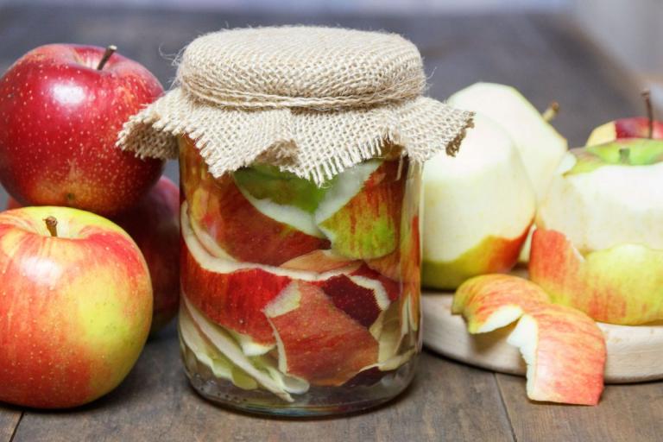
Do you know how wide the jar filled with apple peel at pixel (298, 213) is in cm? Roughly is fine. Number only.
=> 8
Do you know how wide the dark red apple at pixel (154, 244) is in cm? Roughly is fine. Number only.
=> 7
Given the burlap jar cover at pixel (296, 102) and the dark red apple at pixel (154, 244), return the one closer to the camera.
=> burlap jar cover
The dark red apple at pixel (154, 244) and the burlap jar cover at pixel (296, 102): distance in cm? Roughly is fine. Number only.
=> 12
How much length does the jar filled with apple peel at pixel (298, 213) have in cm? Roughly is fine. Number only.
=> 14
What's the range from the camera to the jar filled with apple peel at pixel (298, 213) in cm? Roughly is fine. Number only.
=> 58
Along its longest axis, how long is the burlap jar cover at pixel (296, 102) in cm? Roughly is fine. Number only.
=> 12
